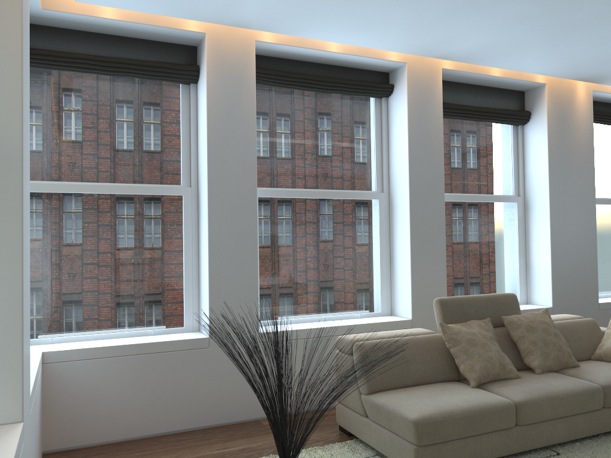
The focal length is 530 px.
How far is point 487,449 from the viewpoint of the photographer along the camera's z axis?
319cm

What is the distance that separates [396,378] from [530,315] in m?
1.34

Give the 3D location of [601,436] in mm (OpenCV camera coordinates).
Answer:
(2030, 1421, 3625)

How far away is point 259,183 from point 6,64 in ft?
8.53

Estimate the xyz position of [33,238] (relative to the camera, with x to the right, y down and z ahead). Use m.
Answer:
(-1.97, 0.07, 3.84)

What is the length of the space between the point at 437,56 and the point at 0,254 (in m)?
3.83

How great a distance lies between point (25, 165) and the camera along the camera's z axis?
7.40 ft

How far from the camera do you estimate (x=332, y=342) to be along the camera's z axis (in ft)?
14.5

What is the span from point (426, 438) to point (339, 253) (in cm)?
212

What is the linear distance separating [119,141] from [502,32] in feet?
10.2

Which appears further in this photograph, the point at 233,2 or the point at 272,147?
the point at 272,147

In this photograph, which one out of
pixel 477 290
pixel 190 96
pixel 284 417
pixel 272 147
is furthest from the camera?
pixel 477 290

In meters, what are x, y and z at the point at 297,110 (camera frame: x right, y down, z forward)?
(-0.07, -1.07, 4.76)

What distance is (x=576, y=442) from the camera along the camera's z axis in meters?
3.52

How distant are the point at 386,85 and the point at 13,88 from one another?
11.5ft

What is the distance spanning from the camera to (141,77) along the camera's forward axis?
4.14 metres

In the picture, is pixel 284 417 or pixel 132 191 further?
pixel 132 191

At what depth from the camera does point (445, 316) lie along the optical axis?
3.96m

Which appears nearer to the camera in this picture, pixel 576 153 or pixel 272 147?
pixel 272 147

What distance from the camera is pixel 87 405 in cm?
364

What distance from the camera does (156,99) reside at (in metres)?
4.26

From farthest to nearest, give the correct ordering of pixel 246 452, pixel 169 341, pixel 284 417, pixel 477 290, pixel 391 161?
pixel 477 290 → pixel 391 161 → pixel 169 341 → pixel 246 452 → pixel 284 417

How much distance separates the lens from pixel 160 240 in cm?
420
